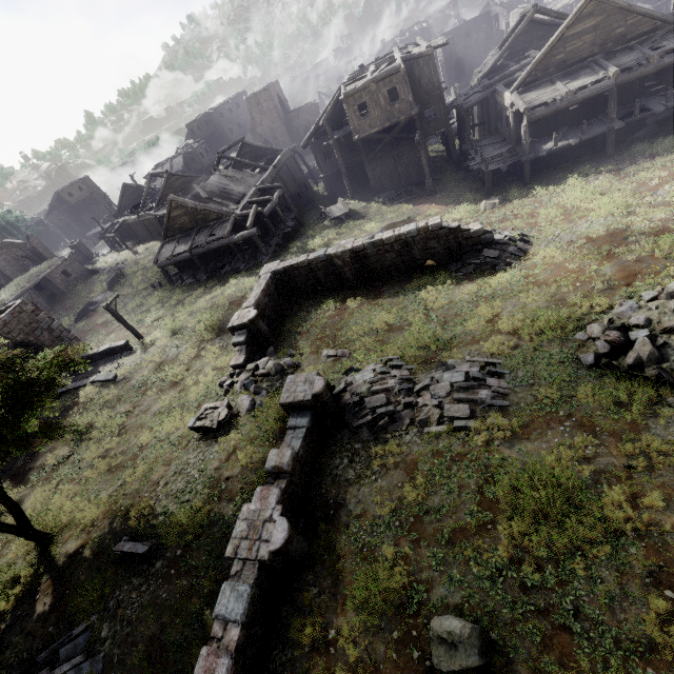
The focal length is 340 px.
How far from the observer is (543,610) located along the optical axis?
611cm

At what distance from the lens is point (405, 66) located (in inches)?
1002

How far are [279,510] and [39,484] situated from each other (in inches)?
547

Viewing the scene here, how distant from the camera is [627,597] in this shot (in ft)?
18.6

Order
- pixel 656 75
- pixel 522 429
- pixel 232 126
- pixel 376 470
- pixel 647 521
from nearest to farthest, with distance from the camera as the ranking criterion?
pixel 647 521 → pixel 522 429 → pixel 376 470 → pixel 656 75 → pixel 232 126

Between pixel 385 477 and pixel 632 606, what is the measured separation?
554cm

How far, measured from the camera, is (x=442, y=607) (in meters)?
6.80

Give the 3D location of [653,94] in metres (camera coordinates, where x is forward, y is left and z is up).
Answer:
(20.73, -19.47, 14.94)

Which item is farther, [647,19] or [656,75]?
[656,75]

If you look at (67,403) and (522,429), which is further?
(67,403)

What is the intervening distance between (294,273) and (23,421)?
45.6ft

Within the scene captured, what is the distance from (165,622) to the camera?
9.02 meters

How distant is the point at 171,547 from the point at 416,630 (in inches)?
315

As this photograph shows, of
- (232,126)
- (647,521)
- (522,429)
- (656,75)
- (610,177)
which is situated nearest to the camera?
(647,521)

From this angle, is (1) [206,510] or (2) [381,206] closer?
(1) [206,510]

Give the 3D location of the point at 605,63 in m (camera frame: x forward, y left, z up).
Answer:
(19.28, -15.33, 15.64)

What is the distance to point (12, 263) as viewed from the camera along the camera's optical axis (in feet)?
130

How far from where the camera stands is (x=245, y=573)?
26.1ft

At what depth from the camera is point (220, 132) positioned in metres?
63.4

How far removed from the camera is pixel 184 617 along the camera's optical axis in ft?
29.3

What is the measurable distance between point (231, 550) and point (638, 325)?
1236 centimetres

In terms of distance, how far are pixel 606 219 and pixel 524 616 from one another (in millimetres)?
16794

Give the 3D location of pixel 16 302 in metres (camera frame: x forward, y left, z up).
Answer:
(21.77, 20.71, 2.21)
